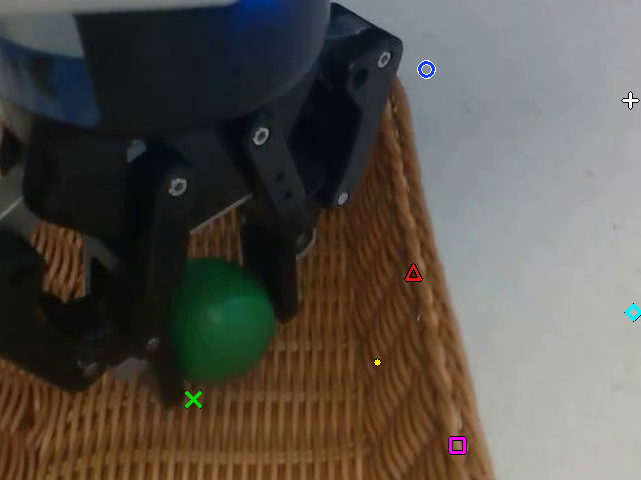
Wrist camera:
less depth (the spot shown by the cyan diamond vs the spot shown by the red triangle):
the spot shown by the red triangle
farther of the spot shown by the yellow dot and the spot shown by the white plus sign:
the spot shown by the white plus sign
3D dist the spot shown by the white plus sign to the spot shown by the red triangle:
0.266 m
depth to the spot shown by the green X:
0.300 m
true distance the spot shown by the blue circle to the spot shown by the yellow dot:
0.251 m
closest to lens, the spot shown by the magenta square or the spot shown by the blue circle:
the spot shown by the magenta square
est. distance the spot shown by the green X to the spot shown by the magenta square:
0.118 m
